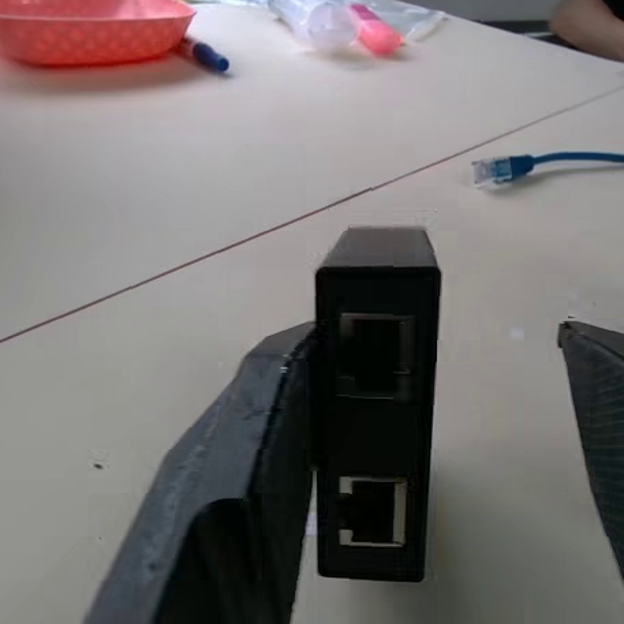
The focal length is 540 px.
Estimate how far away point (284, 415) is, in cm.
7.0
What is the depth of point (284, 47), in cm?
50.7
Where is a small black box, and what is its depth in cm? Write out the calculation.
Position in the image: (380, 279)
Opposite edges: (314, 403), (431, 405)
Size in the image = √((431 - 314)² + (405 - 403)²) = 117 px
Real size ≈ 2.0 cm
Distance = focal length × real size / size in the image = 540 × 2.0 / 117 = 9.2 cm
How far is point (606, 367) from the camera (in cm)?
8.1
